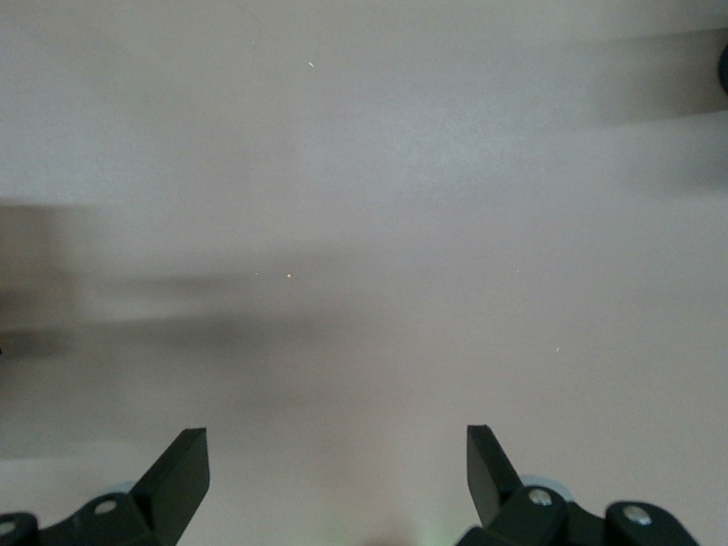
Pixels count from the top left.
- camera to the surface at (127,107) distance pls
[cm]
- 56.6 cm
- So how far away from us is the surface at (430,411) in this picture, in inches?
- 25.3 in
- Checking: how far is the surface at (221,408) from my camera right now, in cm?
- 64.7 cm
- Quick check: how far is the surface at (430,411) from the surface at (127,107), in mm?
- 584 mm
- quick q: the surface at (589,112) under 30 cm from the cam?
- no
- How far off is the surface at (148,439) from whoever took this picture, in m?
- 0.659 m
